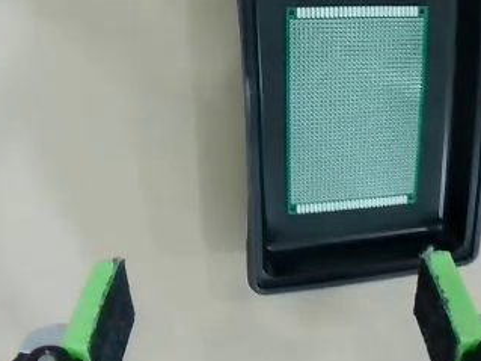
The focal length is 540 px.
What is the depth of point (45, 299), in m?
0.313
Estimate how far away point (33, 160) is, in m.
0.287
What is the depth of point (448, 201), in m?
0.322
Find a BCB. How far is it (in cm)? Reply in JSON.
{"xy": [355, 109], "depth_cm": 30.4}
